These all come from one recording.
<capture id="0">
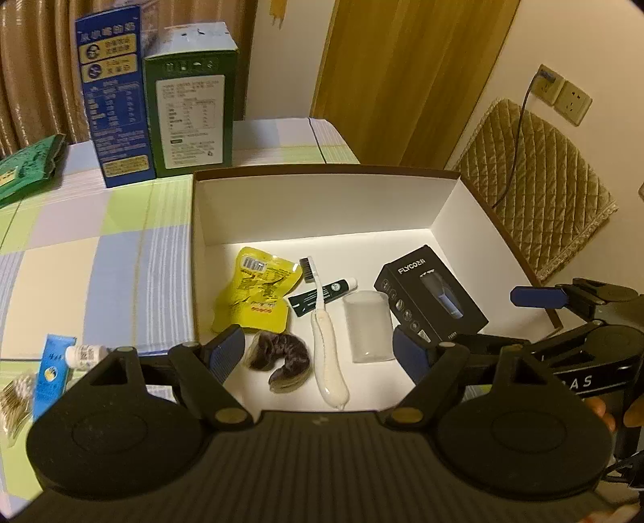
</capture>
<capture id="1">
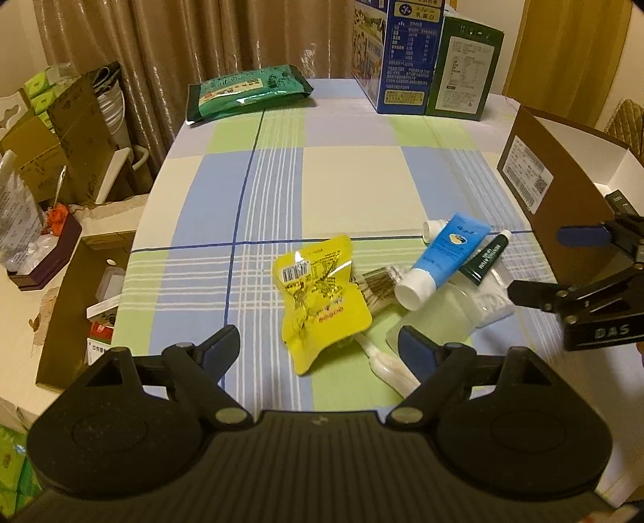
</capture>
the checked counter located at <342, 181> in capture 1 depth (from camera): 0.363 m.
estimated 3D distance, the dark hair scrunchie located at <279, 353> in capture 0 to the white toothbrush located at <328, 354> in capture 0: 0.059 m.
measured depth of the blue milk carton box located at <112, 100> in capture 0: 0.283 m.
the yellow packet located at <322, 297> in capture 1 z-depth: 0.225 m.
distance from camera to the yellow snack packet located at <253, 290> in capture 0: 0.305 m.
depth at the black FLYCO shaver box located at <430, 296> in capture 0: 0.316 m.
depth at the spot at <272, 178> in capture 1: 0.363 m.
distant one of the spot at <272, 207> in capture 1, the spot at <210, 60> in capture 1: The spot at <210, 60> in capture 1.
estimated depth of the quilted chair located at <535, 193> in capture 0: 0.558 m.
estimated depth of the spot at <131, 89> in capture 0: 0.285 m.
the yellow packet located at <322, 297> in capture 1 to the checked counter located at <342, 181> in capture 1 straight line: 0.188 m.
